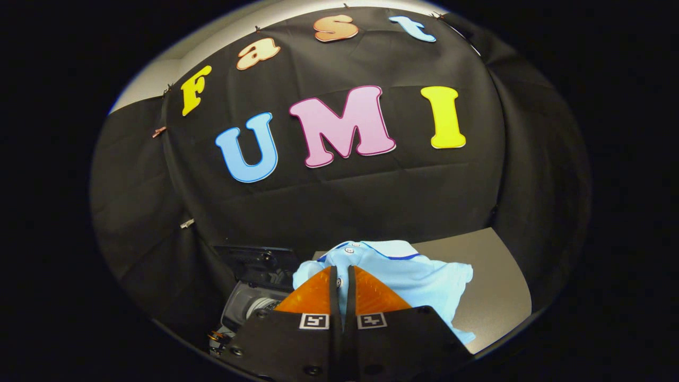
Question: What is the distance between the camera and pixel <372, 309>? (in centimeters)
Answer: 7.6 centimeters.

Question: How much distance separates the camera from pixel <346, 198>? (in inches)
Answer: 28.7 inches.

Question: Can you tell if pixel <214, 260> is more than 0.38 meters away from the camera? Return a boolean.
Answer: True

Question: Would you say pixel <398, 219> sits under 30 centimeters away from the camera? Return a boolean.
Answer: False

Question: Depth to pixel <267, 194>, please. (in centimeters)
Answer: 74.1 centimeters.

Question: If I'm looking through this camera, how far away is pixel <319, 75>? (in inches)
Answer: 19.5 inches.

